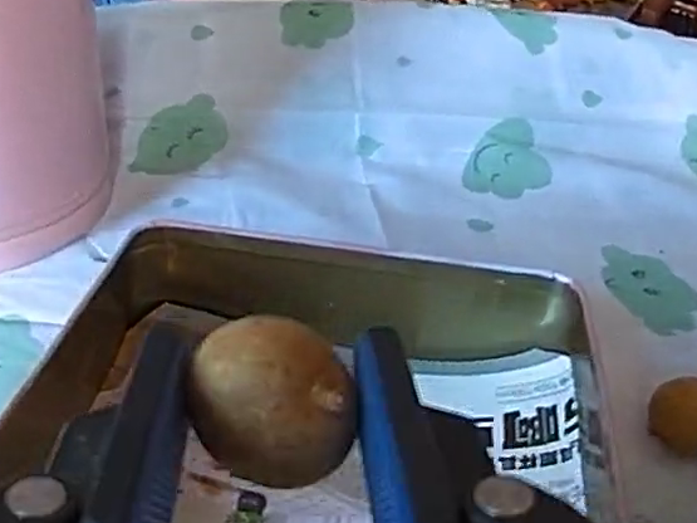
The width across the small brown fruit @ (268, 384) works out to 2.3 cm.
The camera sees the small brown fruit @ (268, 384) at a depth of 10.5 cm.
